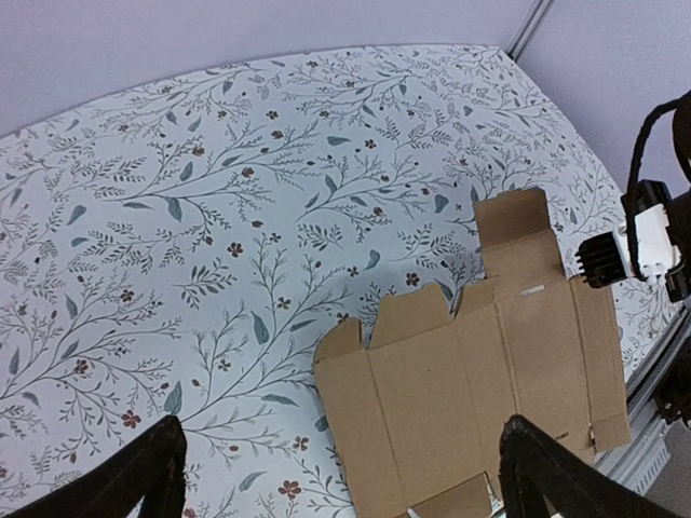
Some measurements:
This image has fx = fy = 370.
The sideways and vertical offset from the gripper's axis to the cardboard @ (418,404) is 7 centimeters right and 17 centimeters down.
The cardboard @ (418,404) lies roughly 25 centimeters from the fingertips.
